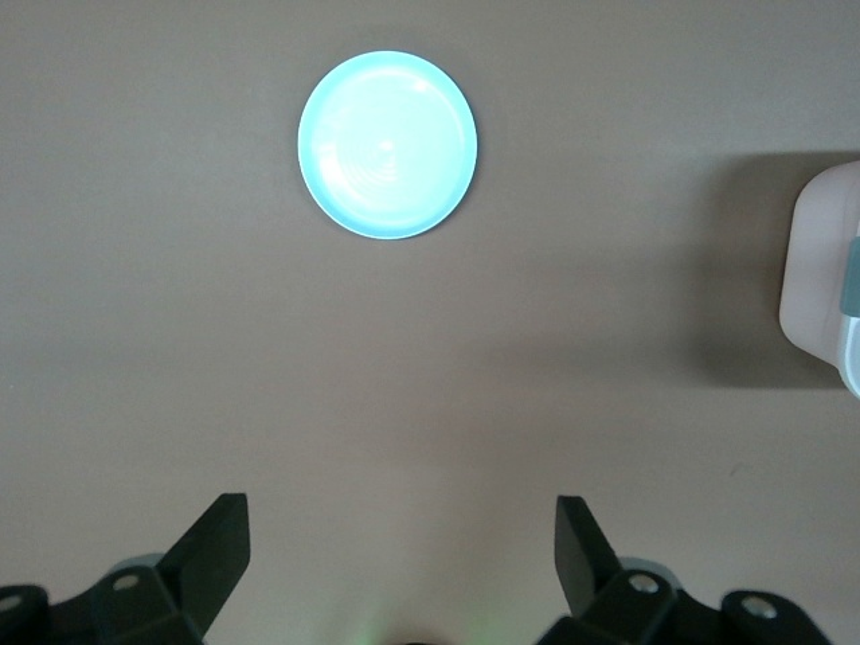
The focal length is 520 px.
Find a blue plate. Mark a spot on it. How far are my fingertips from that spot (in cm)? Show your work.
Where the fingertips would meet: pixel (401, 525), depth ≈ 16.4 cm
Blue plate: pixel (386, 128), depth ≈ 54.1 cm
Ahead = object depth - fingertip depth = 54.1 - 16.4 = 37.7 cm
Right of the fingertips ≈ -4.0 cm
Down from the fingertips ≈ -27.1 cm
Distance = √(ahead² + right² + down²) = √(37.7² + (-4.0)² + (-27.1)²) = 46.6 cm
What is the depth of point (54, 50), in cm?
54.2
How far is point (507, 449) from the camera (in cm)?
62.2
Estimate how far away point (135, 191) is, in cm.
57.0
